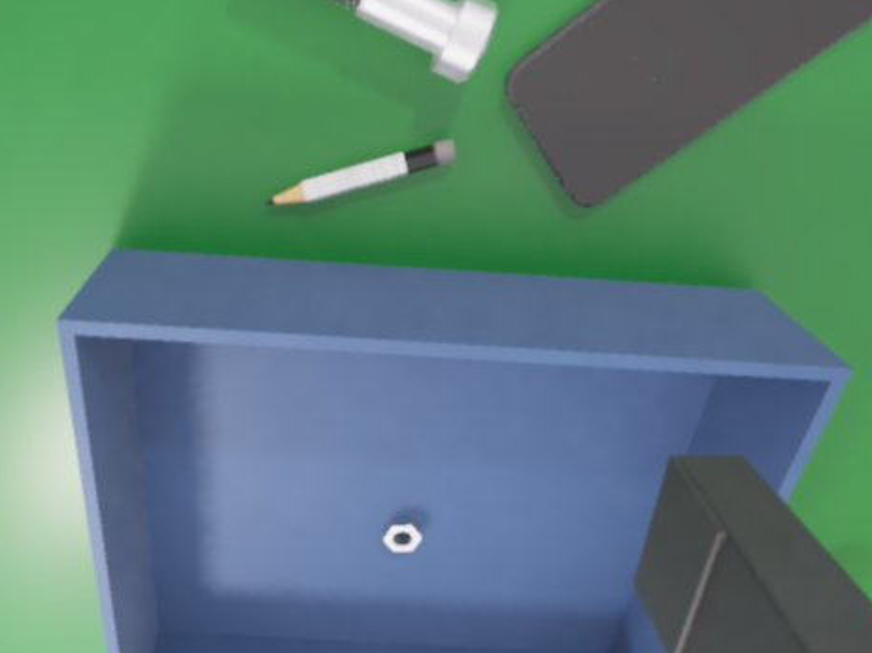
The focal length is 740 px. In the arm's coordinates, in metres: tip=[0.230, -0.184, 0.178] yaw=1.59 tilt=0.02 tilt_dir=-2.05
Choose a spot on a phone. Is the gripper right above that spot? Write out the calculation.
Phone: pixel (680, 59)
Spot straight below the gripper: (321, 130)
Offset right in the image ≈ 0.148 m
Offset up in the image ≈ 0.029 m
Image right, in the arm's axes = (cos(yaw), sin(yaw)) = (cos(1.59), sin(1.59)) = (-0.019, 1.000)
Image up, in the arm's axes = (-sin(yaw), cos(yaw)) = (-1.000, -0.019)
Move = offset right × image right + offset up × image up = 0.148 × (-0.019, 1.000) + 0.029 × (-1.000, -0.019) = (-0.032, 0.147) m
Goal = tip + move = (0.230, -0.184) + (-0.032, 0.147) = (0.198, -0.037) m
Length of the move = √((-0.032)² + 0.147²) = 0.150 m
Lined up (within 0.02 m)? 0.150 ≥ 0.02, so no
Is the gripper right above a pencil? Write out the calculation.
Pencil: pixel (370, 172)
Spot straight below the gripper: (321, 130)
Offset right in the image ≈ 0.022 m
Offset up in the image ≈ -0.015 m
Image right, in the arm's axes = (cos(yaw), sin(yaw)) = (cos(1.59), sin(1.59)) = (-0.019, 1.000)
Image up, in the arm's axes = (-sin(yaw), cos(yaw)) = (-1.000, -0.019)
Move = offset right × image right + offset up × image up = 0.022 × (-0.019, 1.000) + (-0.015) × (-1.000, -0.019) = (0.015, 0.022) m
Goal = tip + move = (0.230, -0.184) + (0.015, 0.022) = (0.245, -0.162) m
Length of the move = √(0.015² + 0.022²) = 0.027 m
Lined up (within 0.02 m)? 0.027 ≥ 0.02, so no
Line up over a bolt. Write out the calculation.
Bolt: pixel (408, 12)
Spot straight below the gripper: (321, 130)
Offset right in the image ≈ 0.035 m
Offset up in the image ≈ 0.047 m
Image right, in the arm's axes = (cos(yaw), sin(yaw)) = (cos(1.59), sin(1.59)) = (-0.019, 1.000)
Image up, in the arm's axes = (-sin(yaw), cos(yaw)) = (-1.000, -0.019)
Move = offset right × image right + offset up × image up = 0.035 × (-0.019, 1.000) + 0.047 × (-1.000, -0.019) = (-0.048, 0.034) m
Goal = tip + move = (0.230, -0.184) + (-0.048, 0.034) = (0.182, -0.150) m
Length of the move = √((-0.048)² + 0.034²) = 0.059 m
Already lined up (within 0.02 m)? 0.059 ≥ 0.02, so no
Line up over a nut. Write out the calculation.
Nut: pixel (401, 540)
Spot straight below the gripper: (321, 130)
Offset right in the image ≈ 0.045 m
Offset up in the image ≈ -0.233 m
Image right, in the arm's axes = (cos(yaw), sin(yaw)) = (cos(1.59), sin(1.59)) = (-0.019, 1.000)
Image up, in the arm's axes = (-sin(yaw), cos(yaw)) = (-1.000, -0.019)
Move = offset right × image right + offset up × image up = 0.045 × (-0.019, 1.000) + (-0.233) × (-1.000, -0.019) = (0.232, 0.049) m
Goal = tip + move = (0.230, -0.184) + (0.232, 0.049) = (0.462, -0.135) m
Length of the move = √(0.232² + 0.049²) = 0.237 m
Already lined up (within 0.02 m)? 0.237 ≥ 0.02, so no
